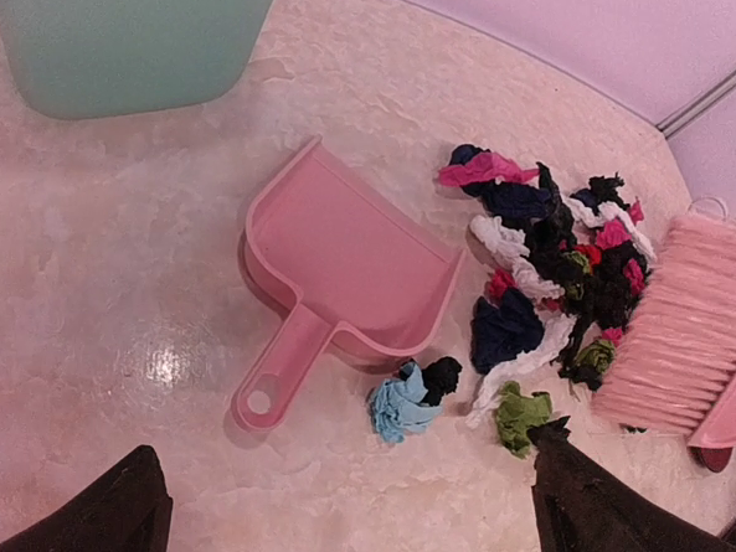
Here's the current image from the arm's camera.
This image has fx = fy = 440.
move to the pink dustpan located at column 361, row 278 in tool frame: 11 mm right, 57 mm down, 196 mm forward
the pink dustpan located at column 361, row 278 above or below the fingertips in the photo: above
